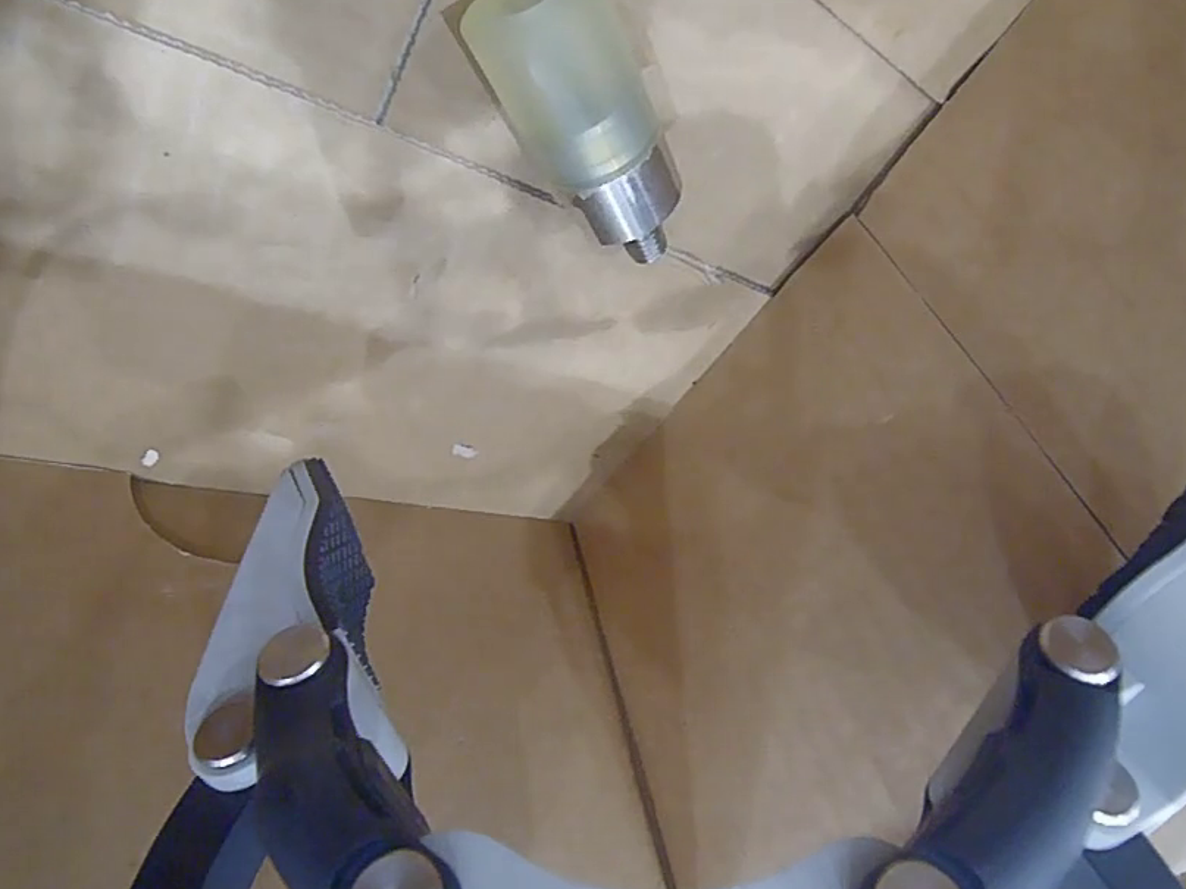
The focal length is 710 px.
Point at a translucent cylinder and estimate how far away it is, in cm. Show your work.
Pixel: (579, 90)
Opposite edges: (522, 149), (649, 78)
Size in pixels = √((649 - 522)² + (149 - 78)²) = 145 px
Actual size ≈ 2.6 cm
Distance from the camera = focal length × actual size / size in pixels = 710 × 2.6 / 145 = 12.7 cm
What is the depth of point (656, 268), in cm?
18.2
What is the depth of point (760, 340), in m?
0.199
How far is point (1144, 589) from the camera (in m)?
0.078
